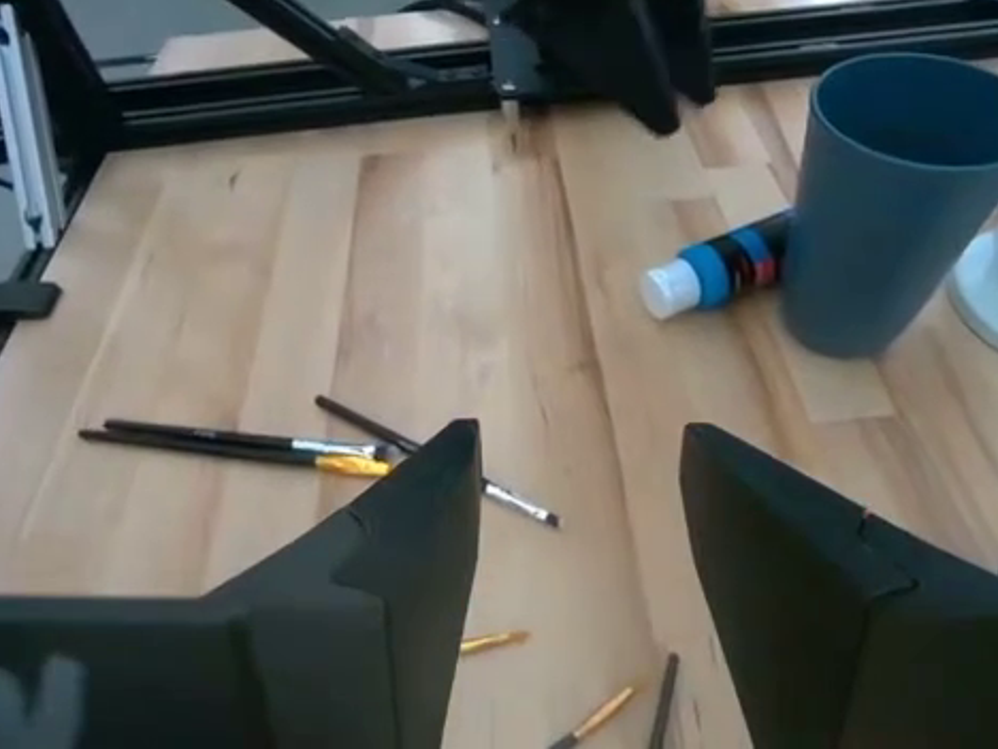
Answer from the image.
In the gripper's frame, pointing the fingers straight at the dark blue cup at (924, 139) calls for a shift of 16.3cm to the right and 4.4cm up.
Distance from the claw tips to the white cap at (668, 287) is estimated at 25.5cm.
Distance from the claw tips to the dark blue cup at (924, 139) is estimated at 27.9cm.
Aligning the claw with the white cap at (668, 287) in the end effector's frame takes 6.0cm to the right and 2.9cm down.
